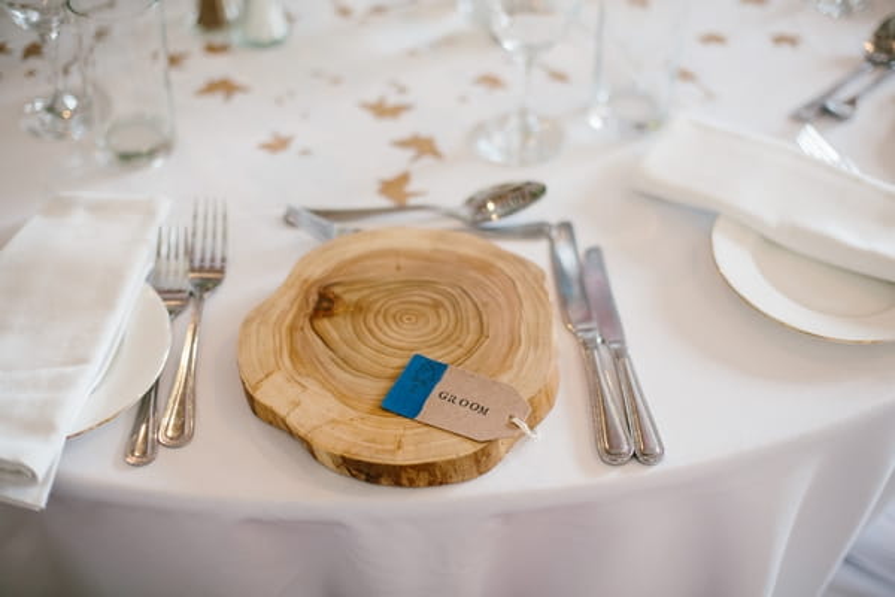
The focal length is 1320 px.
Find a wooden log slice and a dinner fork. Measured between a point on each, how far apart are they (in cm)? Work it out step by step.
Wooden log slice: at (379, 333), depth ≈ 95.9 cm
Dinner fork: at (200, 285), depth ≈ 103.2 cm
Offset in the image plane ≈ 14.8 cm
Depth offset = 103.2 − 95.9 = 7.3 cm
Straight-line distance = √(offset in the image plane² + depth offset²) = √(14.8² + 7.3²) = 16.5 cm
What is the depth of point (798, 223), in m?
1.05
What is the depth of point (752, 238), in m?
1.06
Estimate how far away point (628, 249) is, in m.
1.08
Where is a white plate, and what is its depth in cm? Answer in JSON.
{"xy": [130, 364], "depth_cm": 94.5}
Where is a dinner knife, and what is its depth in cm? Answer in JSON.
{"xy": [588, 347], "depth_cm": 98.2}
